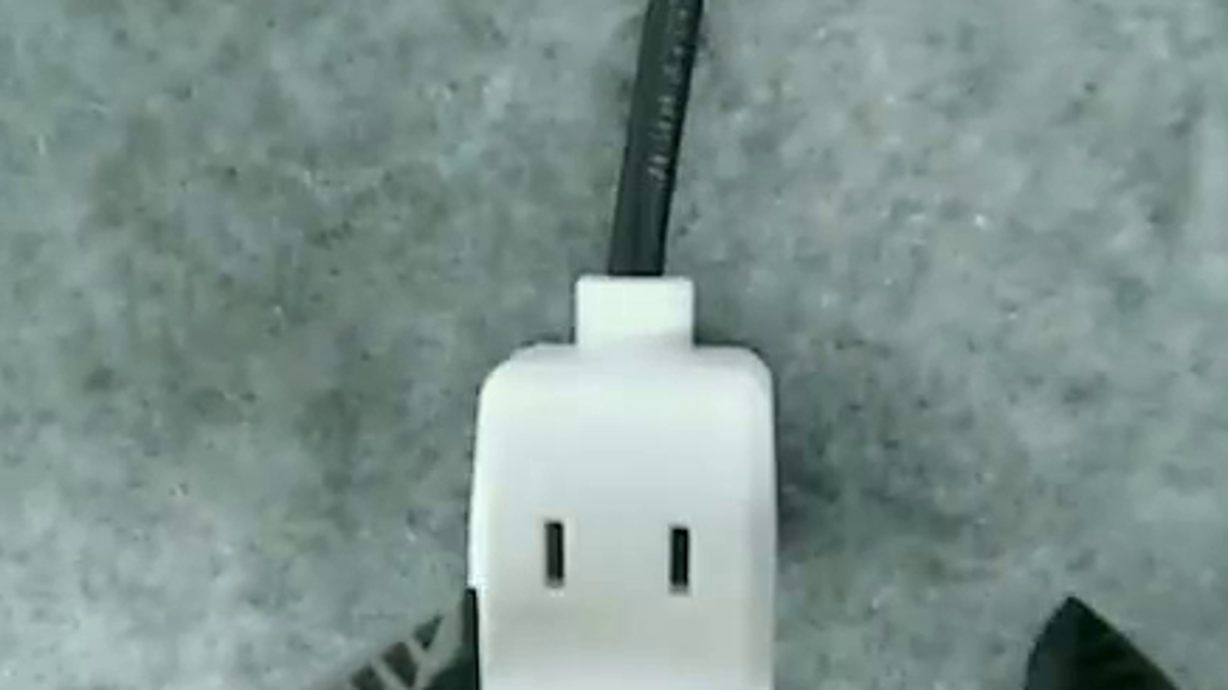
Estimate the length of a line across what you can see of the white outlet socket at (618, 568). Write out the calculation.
True size: about 3.0 cm
Edges: (468, 568), (775, 568)
Size in the image = 775 - 468 = 307 px
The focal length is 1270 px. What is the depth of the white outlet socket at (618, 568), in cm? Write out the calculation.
Distance from the camera = focal length * true size / size in the image = 1270 * 3.0 / 307 = 12.4 cm
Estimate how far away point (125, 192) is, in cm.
14.0
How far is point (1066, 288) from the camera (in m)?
0.129
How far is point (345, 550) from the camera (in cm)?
14.9
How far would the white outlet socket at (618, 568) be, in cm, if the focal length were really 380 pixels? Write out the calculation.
Distance from the camera = focal length * true size / size in the image = 380 * 3.0 / 307 = 3.7 cm
